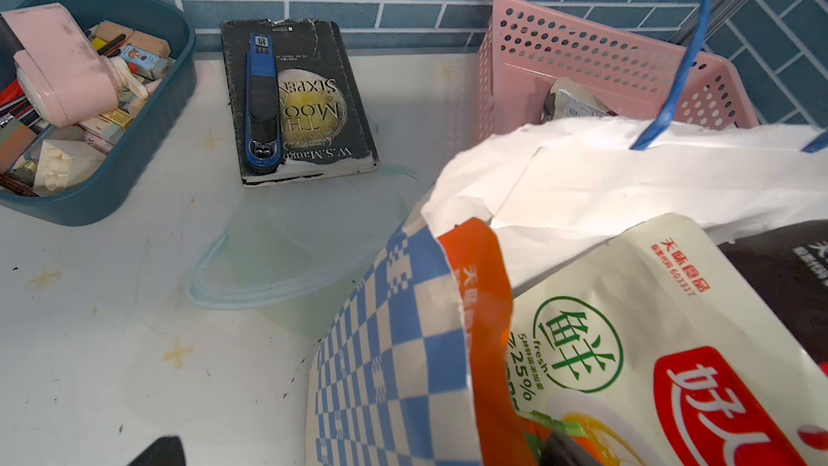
[INFO] range the black book at pixel (329, 147) to the pink basket at pixel (539, 44): 34.3 cm
[INFO] the black book at pixel (329, 147) width (real): 14.7 cm
[INFO] the black book at pixel (329, 147) distance from lens: 40.6 cm
